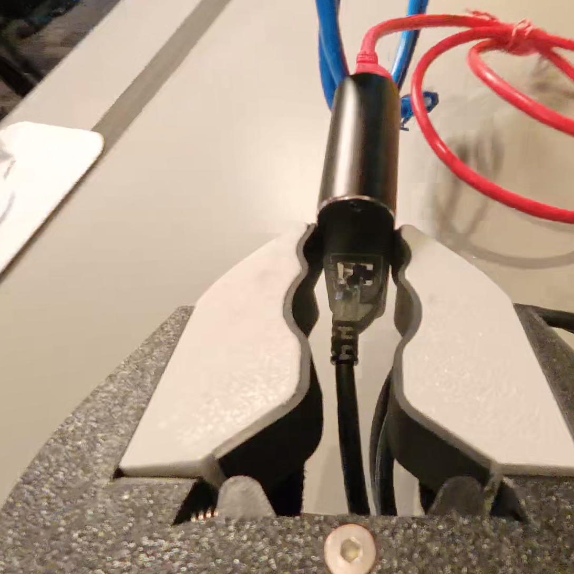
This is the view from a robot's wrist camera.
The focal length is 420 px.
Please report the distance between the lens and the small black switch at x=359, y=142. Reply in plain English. Around 11.3 centimeters.
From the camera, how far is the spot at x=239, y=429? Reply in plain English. About 7.1 centimeters.
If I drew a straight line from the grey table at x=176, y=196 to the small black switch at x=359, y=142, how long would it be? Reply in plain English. Around 23.4 centimeters, point to point.
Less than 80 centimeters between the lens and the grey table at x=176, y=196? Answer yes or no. Yes.
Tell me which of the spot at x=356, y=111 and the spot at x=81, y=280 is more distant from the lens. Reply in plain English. The more distant is the spot at x=81, y=280.
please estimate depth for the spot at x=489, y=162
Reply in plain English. 22.6 centimeters, roughly.
